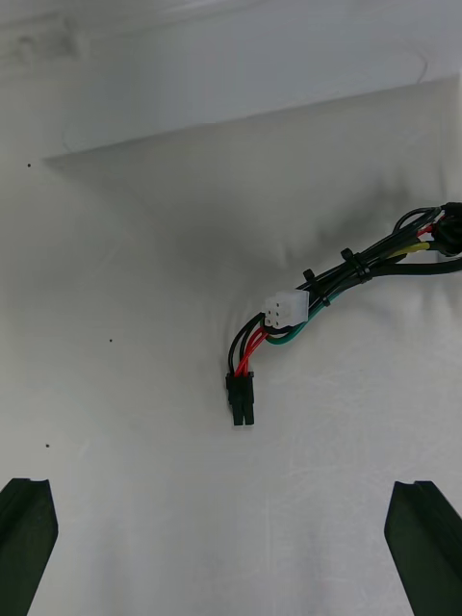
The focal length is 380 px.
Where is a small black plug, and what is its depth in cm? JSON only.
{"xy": [240, 395], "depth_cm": 19.1}
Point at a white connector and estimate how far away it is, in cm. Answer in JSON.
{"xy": [284, 309], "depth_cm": 16.2}
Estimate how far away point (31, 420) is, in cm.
20.7
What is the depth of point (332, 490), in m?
0.196
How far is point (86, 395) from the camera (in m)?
0.206
